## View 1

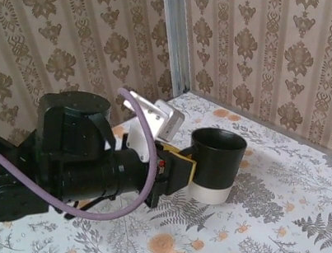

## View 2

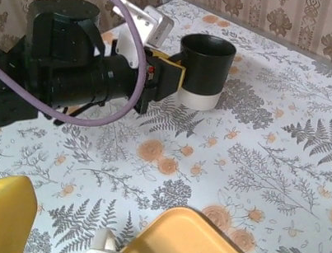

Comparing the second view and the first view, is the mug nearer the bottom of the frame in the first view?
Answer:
yes
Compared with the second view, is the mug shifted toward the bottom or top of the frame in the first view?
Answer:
bottom
